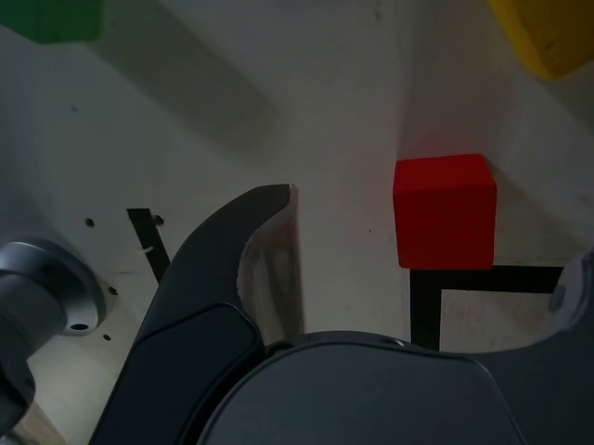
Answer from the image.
What's the depth to the green cube at (51, 19) (mm)? Leave out the unit.
Answer:
168
please estimate depth for the yellow cube at (548, 32)
Use mm. Leave out the unit.
Answer:
114
am i right that the spot at pixel (54, 321) is further from camera than the red cube at (444, 210)
Return a boolean.
Answer:
true
Which has more distance from the camera: the spot at pixel (421, 69) or the spot at pixel (132, 50)?
Answer:
spot at pixel (132, 50)
How far away does the spot at pixel (347, 35) sit from the point where this was shot (mm)? Leave out the unit.
Answer:
165
Along the viewing direction, how far away is the spot at pixel (371, 67) (mm)? Leave out the unit.
Answer:
169
How much farther away does the spot at pixel (396, 19) sit than the spot at pixel (233, 335) (mm)? Leave out the unit.
Answer:
90
